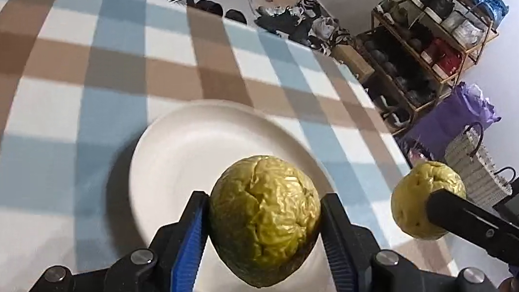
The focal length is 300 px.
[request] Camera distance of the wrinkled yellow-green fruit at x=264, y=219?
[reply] Approximately 9.4 cm.
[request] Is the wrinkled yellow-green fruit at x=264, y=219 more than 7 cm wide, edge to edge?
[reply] No.
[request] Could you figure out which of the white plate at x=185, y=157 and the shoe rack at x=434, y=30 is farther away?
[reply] The shoe rack.
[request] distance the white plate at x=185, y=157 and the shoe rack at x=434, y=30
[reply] Approximately 169.9 cm.
